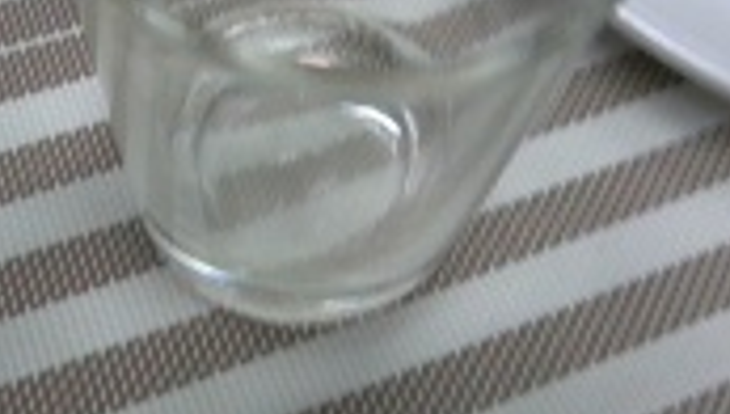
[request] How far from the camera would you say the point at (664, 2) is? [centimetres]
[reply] Close to 19.7 cm.
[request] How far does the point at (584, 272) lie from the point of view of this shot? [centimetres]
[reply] 17.9 cm, roughly.
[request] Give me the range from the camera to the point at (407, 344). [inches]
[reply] Estimated at 6.6 in.
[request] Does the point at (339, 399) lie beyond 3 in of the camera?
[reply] Yes
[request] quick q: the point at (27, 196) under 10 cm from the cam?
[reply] No
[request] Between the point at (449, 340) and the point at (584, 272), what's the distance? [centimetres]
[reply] approx 3.0 cm
